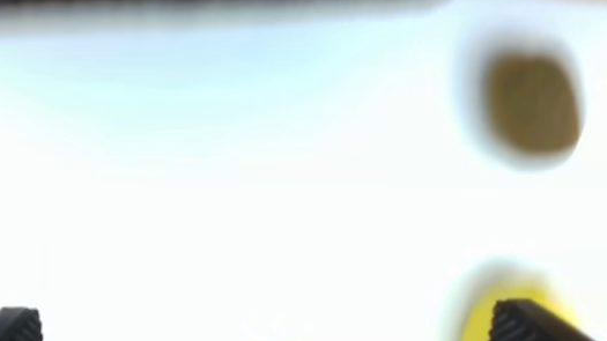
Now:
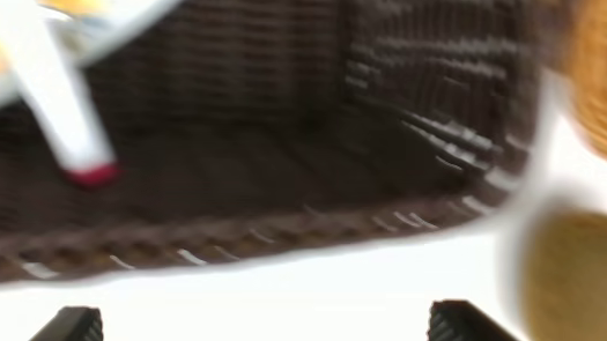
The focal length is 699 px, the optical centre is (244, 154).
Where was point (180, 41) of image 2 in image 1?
out of view
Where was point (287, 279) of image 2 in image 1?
[301, 91]
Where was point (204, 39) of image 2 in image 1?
out of view
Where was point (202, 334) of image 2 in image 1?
[244, 129]
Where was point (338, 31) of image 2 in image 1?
out of view
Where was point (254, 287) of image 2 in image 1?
[279, 96]
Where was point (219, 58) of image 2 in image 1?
out of view
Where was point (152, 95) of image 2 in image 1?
out of view
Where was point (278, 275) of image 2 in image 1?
[294, 88]
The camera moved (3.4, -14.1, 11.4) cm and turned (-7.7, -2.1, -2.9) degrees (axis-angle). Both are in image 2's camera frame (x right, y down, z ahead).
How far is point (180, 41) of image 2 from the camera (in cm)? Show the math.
Same point in image 1: out of view, so can't triangulate
Depth by eye ≈ 25.4 cm
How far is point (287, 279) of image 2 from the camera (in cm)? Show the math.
Same point in image 1: (301, 91)
Lens distortion: small
Corrected for the turn = (301, 91) rotated by (7.7, 2.1, 2.9) degrees = (334, -2)
Shift in y = -2 - 279 = -281 px
Pixels from centre = -2 - 154 = -156 px
Depth = (focal length * move down - pixels from centre * move ahead) / shift = (699 * (-14.1) - (-156) * 11.4) / (-281) = (-9855.9 - (-1778.4)) / (-281) = -8077.5 / (-281) = 28.7 cm
